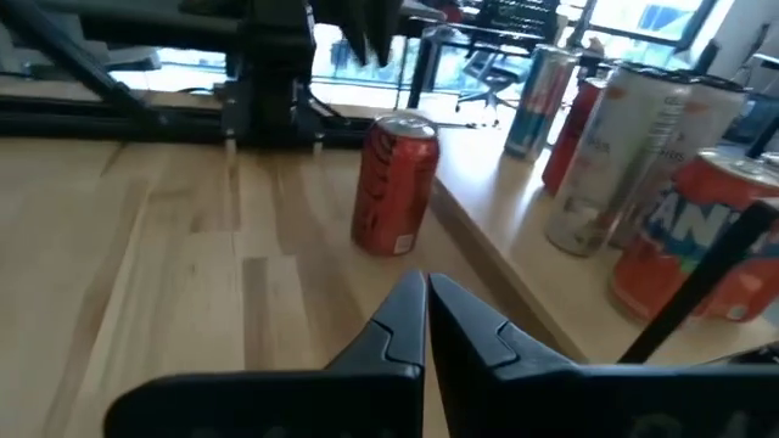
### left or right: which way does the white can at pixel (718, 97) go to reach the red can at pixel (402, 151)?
left

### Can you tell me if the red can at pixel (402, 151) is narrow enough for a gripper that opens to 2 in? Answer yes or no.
no

